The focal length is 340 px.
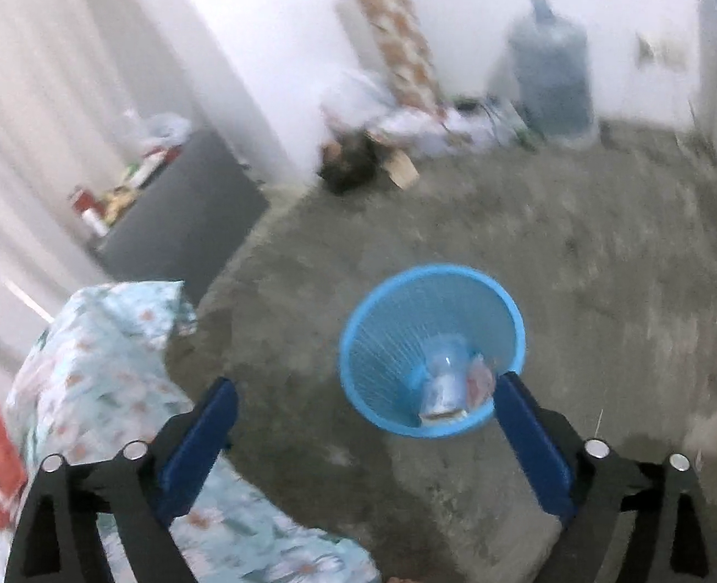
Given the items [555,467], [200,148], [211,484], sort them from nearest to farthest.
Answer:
[555,467], [211,484], [200,148]

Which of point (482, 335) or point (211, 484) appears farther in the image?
point (482, 335)

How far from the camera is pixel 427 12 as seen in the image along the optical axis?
87.3 centimetres

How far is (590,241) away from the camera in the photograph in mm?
638

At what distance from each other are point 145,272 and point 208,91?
0.70 meters

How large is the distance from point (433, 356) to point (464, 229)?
14.22 inches

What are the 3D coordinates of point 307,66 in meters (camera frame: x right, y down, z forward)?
(-0.194, -0.836, 1.051)

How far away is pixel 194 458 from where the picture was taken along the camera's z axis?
7.8cm

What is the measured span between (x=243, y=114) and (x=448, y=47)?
78.0 centimetres

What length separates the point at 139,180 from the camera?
892 millimetres

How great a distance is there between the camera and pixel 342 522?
52.2 centimetres

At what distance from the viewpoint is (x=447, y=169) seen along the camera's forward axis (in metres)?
0.98

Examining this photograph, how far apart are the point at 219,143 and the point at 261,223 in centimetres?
34.5

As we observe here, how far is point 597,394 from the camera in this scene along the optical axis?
0.47 metres

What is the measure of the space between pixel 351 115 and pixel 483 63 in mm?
528

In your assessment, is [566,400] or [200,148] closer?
[566,400]

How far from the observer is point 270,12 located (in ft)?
2.80

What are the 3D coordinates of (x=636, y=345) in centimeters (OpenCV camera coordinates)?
(52.2, 10.3, 47.3)

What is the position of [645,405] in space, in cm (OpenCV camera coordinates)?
(50.2, 20.1, 41.0)

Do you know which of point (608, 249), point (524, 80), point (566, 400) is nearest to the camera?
point (566, 400)

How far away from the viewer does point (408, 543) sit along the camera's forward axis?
45.9cm

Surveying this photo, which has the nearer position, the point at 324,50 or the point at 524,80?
the point at 524,80

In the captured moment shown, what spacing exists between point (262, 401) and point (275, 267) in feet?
1.42
